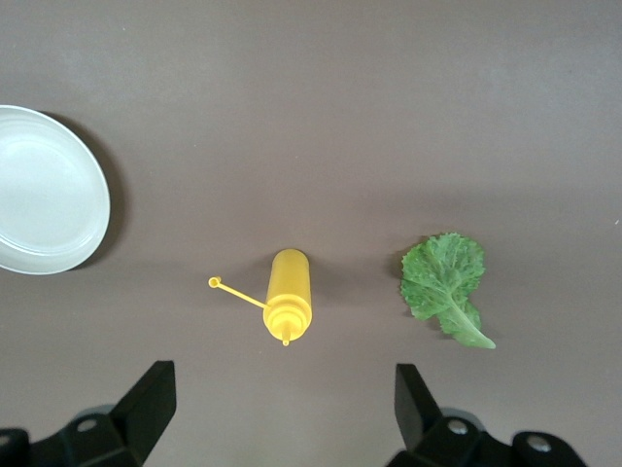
Suppose the green lettuce leaf was accidentally set down in the yellow squeeze bottle at (288, 313)'s spot. To return it, should it go right or left in this view? Return JSON.
=> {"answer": "right"}
To set a cup at the far left of the pair in the image, next to which object should it go, the yellow squeeze bottle at (288, 313) or the green lettuce leaf? Return JSON.
=> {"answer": "the yellow squeeze bottle"}
